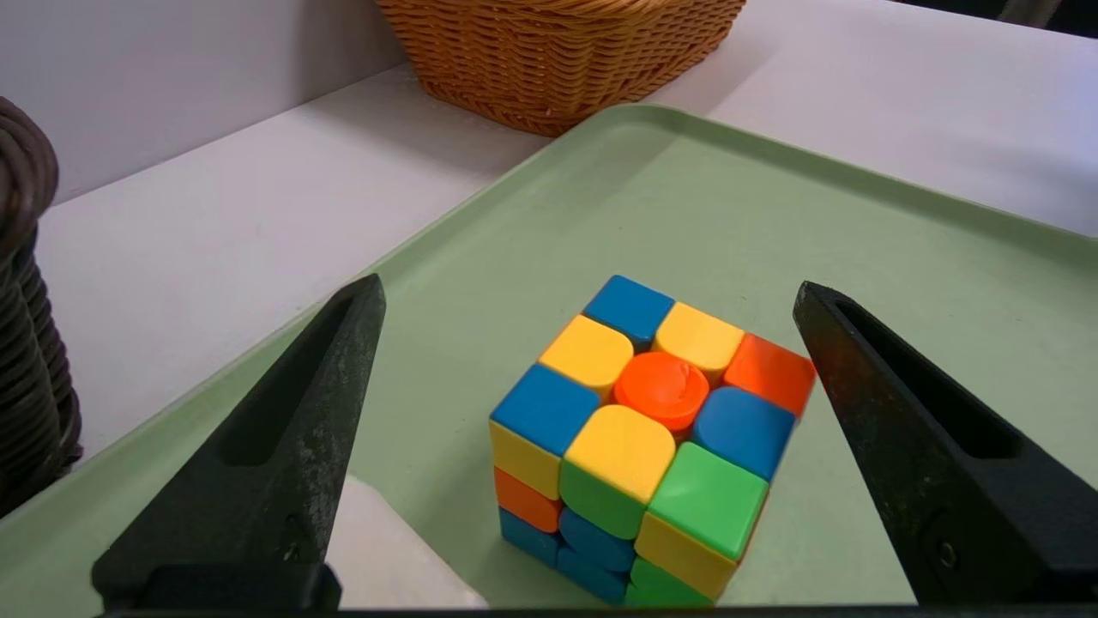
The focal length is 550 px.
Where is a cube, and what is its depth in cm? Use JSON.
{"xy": [642, 426], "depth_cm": 11.3}
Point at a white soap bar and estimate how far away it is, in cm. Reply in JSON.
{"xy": [390, 569], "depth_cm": 11.8}
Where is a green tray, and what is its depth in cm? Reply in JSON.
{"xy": [661, 198], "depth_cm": 27.2}
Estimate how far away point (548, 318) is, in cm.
21.2
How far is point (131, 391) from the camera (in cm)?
18.6
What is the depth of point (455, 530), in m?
0.152
